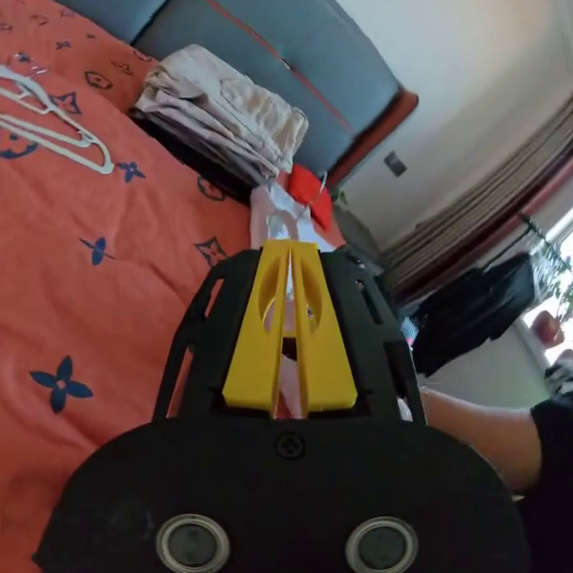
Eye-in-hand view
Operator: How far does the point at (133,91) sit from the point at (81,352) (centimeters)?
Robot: approximately 67.0 cm
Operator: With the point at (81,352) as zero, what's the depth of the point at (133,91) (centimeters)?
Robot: approximately 28.7 cm
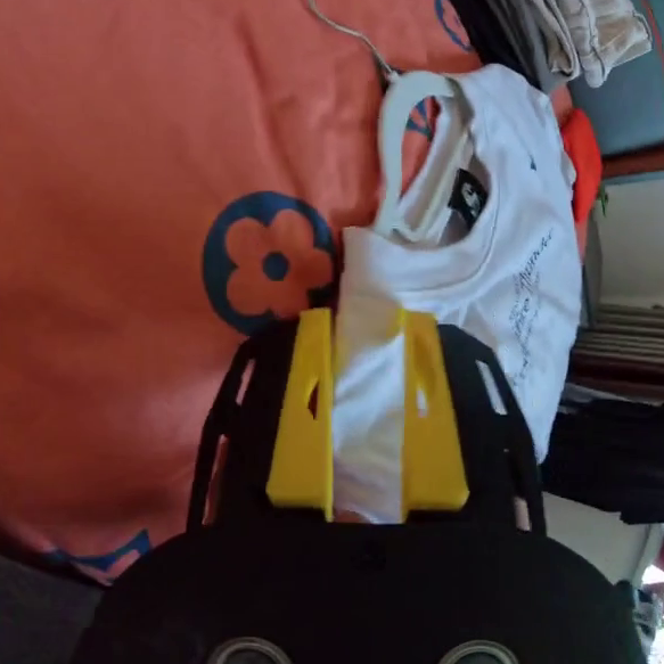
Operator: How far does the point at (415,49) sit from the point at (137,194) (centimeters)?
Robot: approximately 26.0 cm
